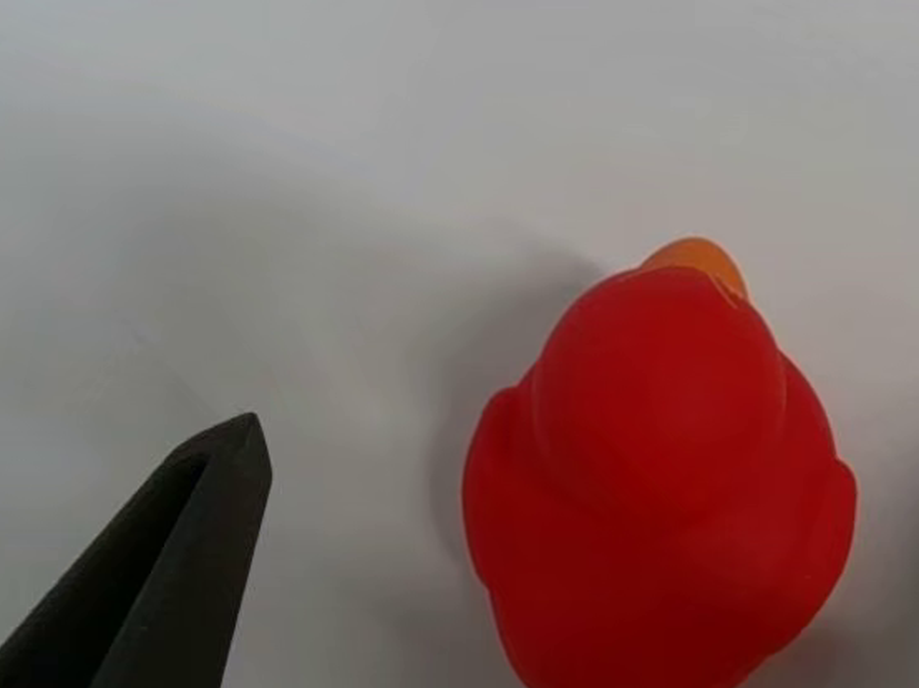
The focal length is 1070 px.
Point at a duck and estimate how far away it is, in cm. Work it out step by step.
Pixel: (659, 508)
Edge pixels: (545, 344), (753, 671)
Apparent size = sqrt((753 - 545)**2 + (671 - 344)**2) = 388 px
Physical size ~ 4.4 cm
Distance from the camera = focal length * physical size / apparent size = 1070 * 4.4 / 388 = 12.1 cm
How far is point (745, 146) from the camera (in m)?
0.151
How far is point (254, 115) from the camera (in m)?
0.164
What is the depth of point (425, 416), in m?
0.152
